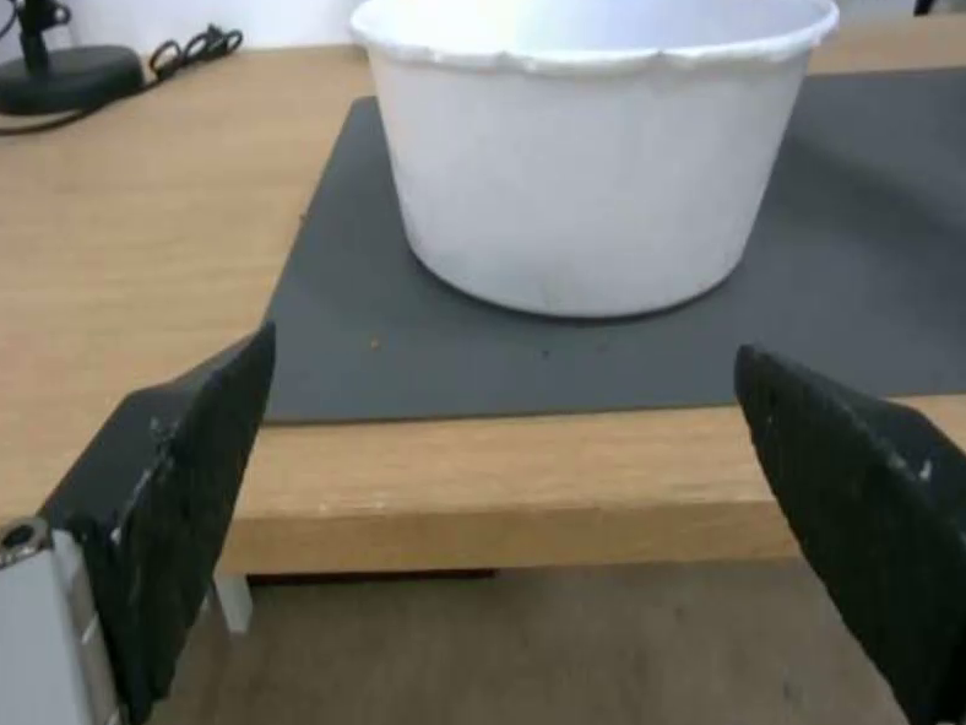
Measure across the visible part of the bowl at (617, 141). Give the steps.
True size ≈ 18.0 cm
Edge pixels: (386, 141), (781, 141)
Apparent size = 781 − 386 = 395 px
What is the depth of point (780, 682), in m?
0.983
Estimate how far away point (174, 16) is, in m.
0.775
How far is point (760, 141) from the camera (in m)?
0.252
